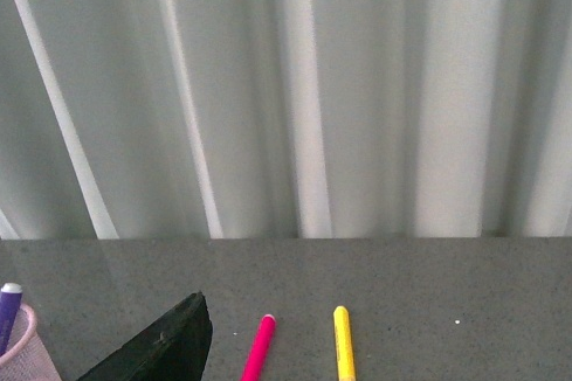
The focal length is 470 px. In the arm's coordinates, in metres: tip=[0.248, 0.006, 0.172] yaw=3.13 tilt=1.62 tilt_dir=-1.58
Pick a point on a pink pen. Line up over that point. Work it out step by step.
Pink pen: pixel (252, 368)
Going straight down, the gripper lands: below the picture
Error right in the picture ≈ -0.114 m
Error up in the picture ≈ 0.240 m
Picture right, in the arm's axes = (cos(yaw), sin(yaw)) = (cos(3.13), sin(3.13)) = (-1.000, 0.012)
Picture up, in the arm's axes = (-sin(yaw), cos(yaw)) = (-0.012, -1.000)
Move = error right × picture right + error up × picture up = -0.114 × (-1.000, 0.012) + 0.240 × (-0.012, -1.000) = (0.111, -0.241) m
New position = tip + move = (0.248, 0.006) + (0.111, -0.241) = (0.359, -0.235) m
Distance to move = √(0.111² + (-0.241)²) = 0.265 m
Lined up to begin with (within 0.02 m)? 0.265 ≥ 0.02, so no
